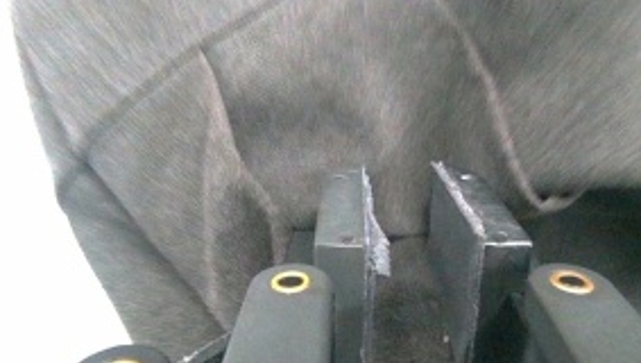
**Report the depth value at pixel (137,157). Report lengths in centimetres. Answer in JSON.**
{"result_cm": 13.1}

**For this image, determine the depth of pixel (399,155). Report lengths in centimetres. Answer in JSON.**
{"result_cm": 12.4}

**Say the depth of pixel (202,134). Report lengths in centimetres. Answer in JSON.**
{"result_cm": 12.8}

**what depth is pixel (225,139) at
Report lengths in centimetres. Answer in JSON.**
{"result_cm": 12.8}

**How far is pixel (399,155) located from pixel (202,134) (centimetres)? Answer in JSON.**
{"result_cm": 5.0}

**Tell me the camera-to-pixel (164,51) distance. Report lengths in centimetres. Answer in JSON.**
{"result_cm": 12.9}

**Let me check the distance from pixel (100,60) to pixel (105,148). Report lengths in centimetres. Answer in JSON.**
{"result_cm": 2.3}

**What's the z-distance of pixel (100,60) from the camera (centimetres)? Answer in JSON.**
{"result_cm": 13.2}

